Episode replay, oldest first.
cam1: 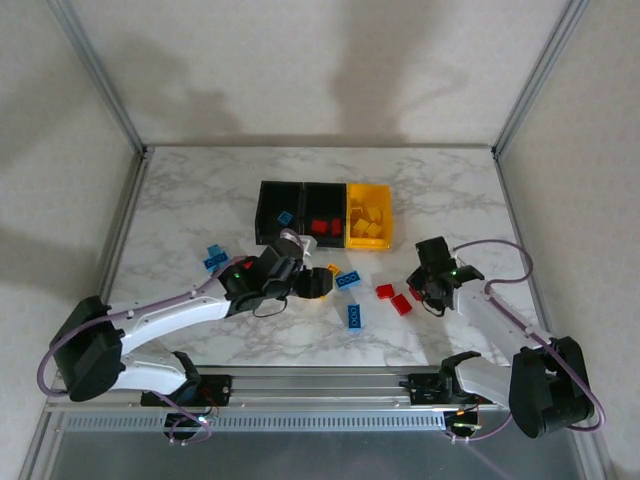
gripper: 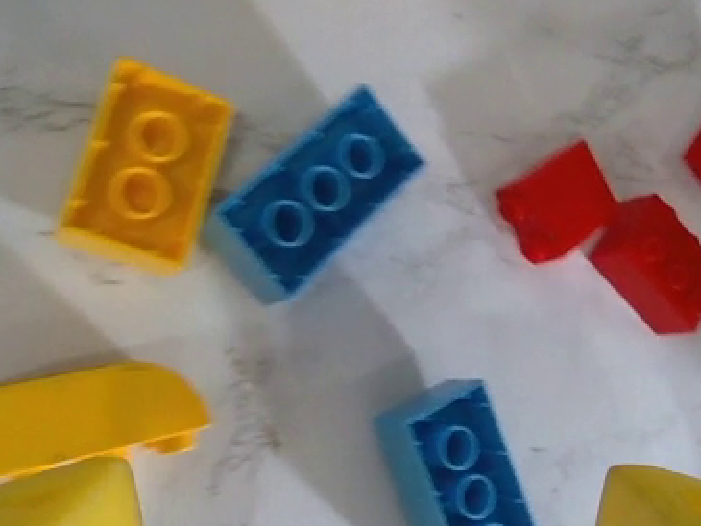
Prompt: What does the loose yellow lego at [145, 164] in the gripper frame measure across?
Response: 1.3 inches

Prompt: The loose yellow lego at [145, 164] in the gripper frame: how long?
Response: 1.9 inches

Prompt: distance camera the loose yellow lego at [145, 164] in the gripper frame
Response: 7.6 inches

